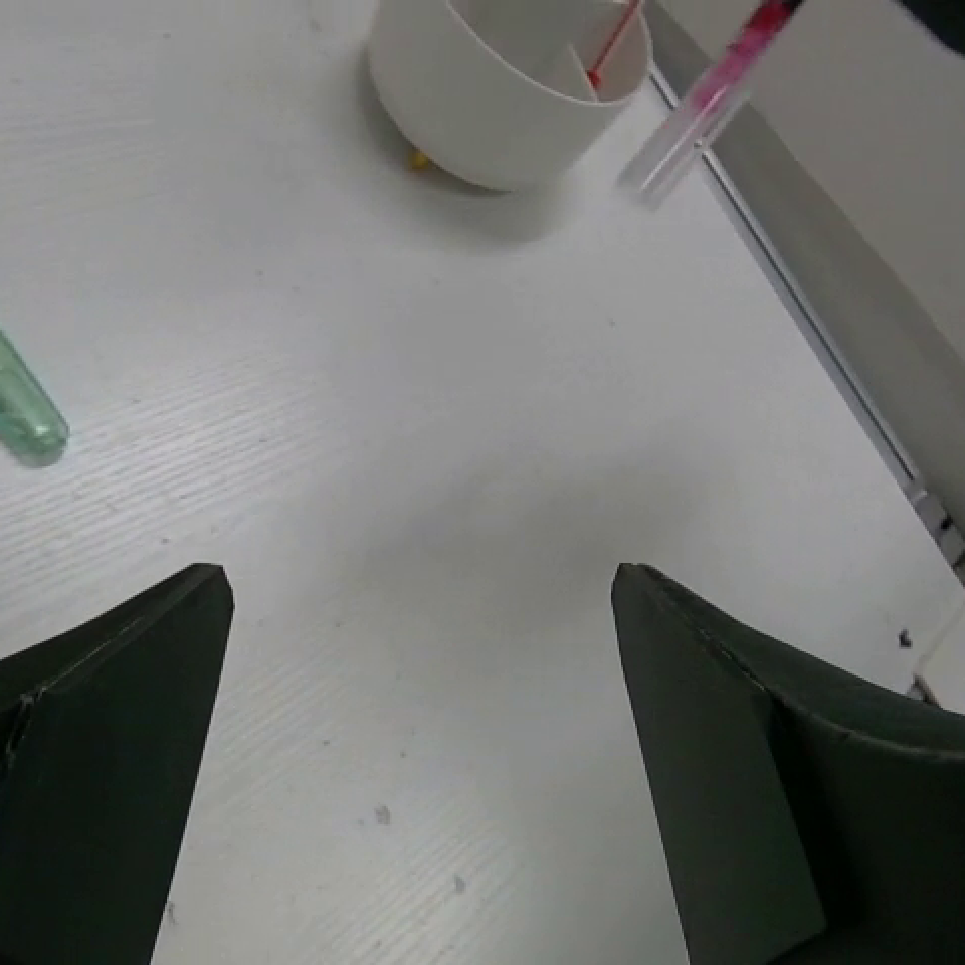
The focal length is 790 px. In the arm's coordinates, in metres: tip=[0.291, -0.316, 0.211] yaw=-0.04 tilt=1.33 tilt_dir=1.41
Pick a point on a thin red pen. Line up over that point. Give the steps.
Thin red pen: pixel (616, 37)
Spot straight below the gripper: (212, 715)
Gap right in the picture ~ 0.165 m
Gap up in the picture ~ 0.378 m
Picture right, in the arm's axes = (cos(yaw), sin(yaw)) = (cos(-0.04), sin(-0.04)) = (0.999, -0.040)
Picture up, in the arm's axes = (-sin(yaw), cos(yaw)) = (0.040, 0.999)
Move = gap right * picture right + gap up * picture up = 0.165 * (0.999, -0.040) + 0.378 * (0.040, 0.999) = (0.180, 0.371) m
New position = tip + move = (0.291, -0.316) + (0.180, 0.371) = (0.471, 0.055) m
Distance to move = sqrt(0.180**2 + 0.371**2) = 0.412 m
Lined up already (within 0.02 m)? 0.412 >= 0.02, so no
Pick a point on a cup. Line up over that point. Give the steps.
Cup: pixel (487, 111)
Spot straight below the gripper: (212, 715)
Gap right in the picture ~ 0.089 m
Gap up in the picture ~ 0.300 m
Picture right, in the arm's axes = (cos(yaw), sin(yaw)) = (cos(-0.04), sin(-0.04)) = (0.999, -0.040)
Picture up, in the arm's axes = (-sin(yaw), cos(yaw)) = (0.040, 0.999)
Move = gap right * picture right + gap up * picture up = 0.089 * (0.999, -0.040) + 0.300 * (0.040, 0.999) = (0.101, 0.296) m
New position = tip + move = (0.291, -0.316) + (0.101, 0.296) = (0.392, -0.020) m
Distance to move = sqrt(0.101**2 + 0.296**2) = 0.313 m
Lined up already (within 0.02 m)? 0.313 >= 0.02, so no
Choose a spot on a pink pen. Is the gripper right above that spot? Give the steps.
Pink pen: pixel (716, 93)
Spot straight below the gripper: (212, 715)
Gap right in the picture ~ 0.076 m
Gap up in the picture ~ 0.143 m
Picture right, in the arm's axes = (cos(yaw), sin(yaw)) = (cos(-0.04), sin(-0.04)) = (0.999, -0.040)
Picture up, in the arm's axes = (-sin(yaw), cos(yaw)) = (0.040, 0.999)
Move = gap right * picture right + gap up * picture up = 0.076 * (0.999, -0.040) + 0.143 * (0.040, 0.999) = (0.082, 0.140) m
New position = tip + move = (0.291, -0.316) + (0.082, 0.140) = (0.373, -0.176) m
Distance to move = sqrt(0.082**2 + 0.140**2) = 0.162 m
Lined up (within 0.02 m)? 0.162 >= 0.02, so no
